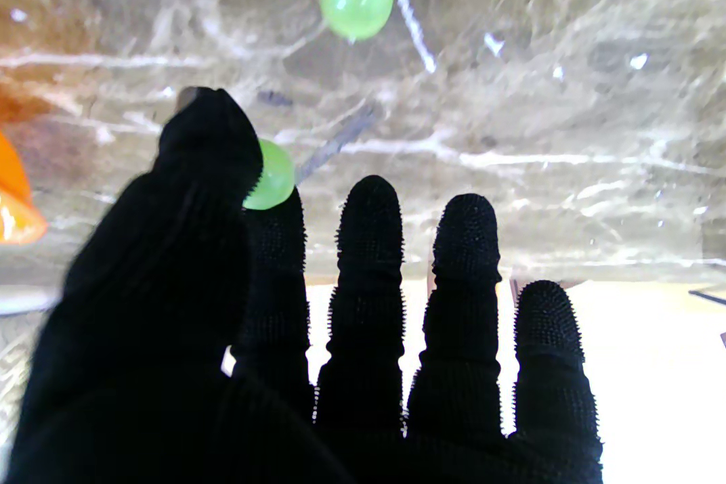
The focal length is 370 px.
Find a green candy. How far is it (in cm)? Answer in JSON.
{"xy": [347, 18], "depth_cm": 9.9}
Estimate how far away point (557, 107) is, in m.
0.146
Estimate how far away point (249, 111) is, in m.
0.163
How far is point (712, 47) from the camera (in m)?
0.114
